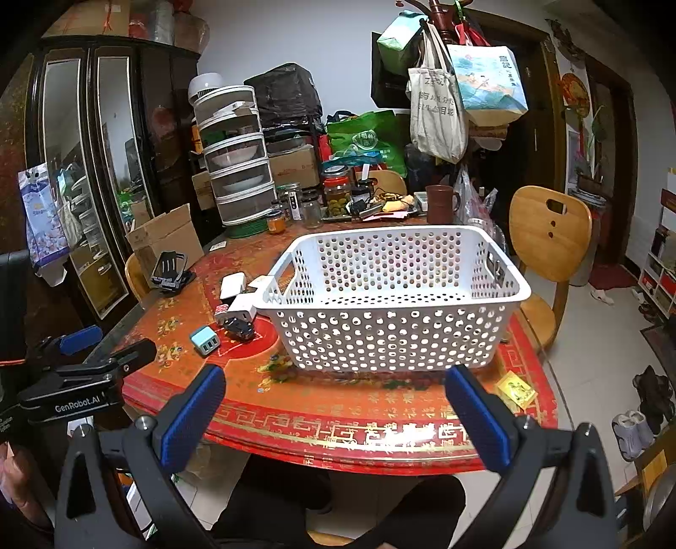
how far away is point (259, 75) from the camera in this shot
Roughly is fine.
Roughly 39 inches.
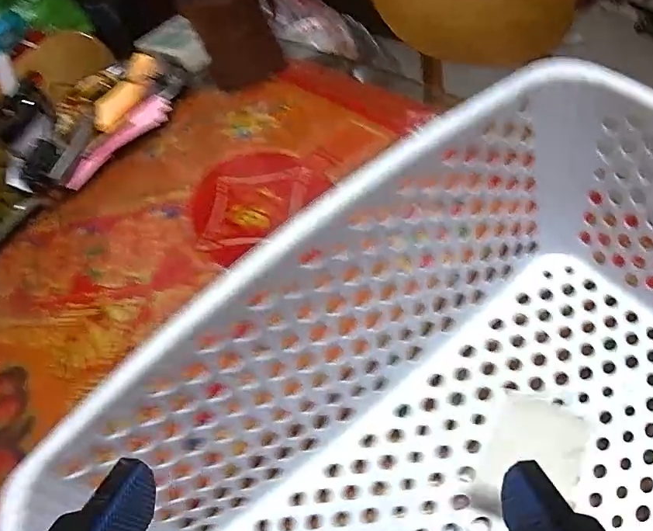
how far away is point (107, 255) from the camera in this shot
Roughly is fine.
Roughly 16 inches.
